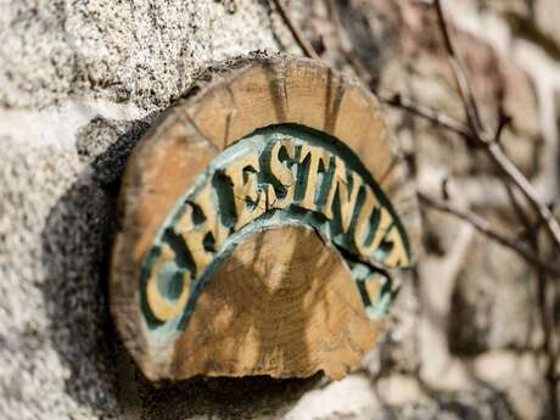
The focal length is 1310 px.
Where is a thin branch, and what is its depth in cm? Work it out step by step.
Pixel: (429, 115)
Edge pixels: (378, 95), (471, 134)
Apparent size = sqrt((471 - 378)^2 + (134 - 95)^2) = 101 px
Real size ≈ 8.8 cm
Distance = focal length * real size / apparent size = 1310 * 8.8 / 101 = 114.1 cm
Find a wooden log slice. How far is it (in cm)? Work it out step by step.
Pixel: (262, 227)
Edge pixels: (179, 378), (342, 78)
Apparent size = sqrt((342 - 179)^2 + (378 - 78)^2) = 341 px
Real size ≈ 21.8 cm
Distance = focal length * real size / apparent size = 1310 * 21.8 / 341 = 83.7 cm
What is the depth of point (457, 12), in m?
1.195
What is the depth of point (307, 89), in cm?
86.4
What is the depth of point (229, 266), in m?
0.813
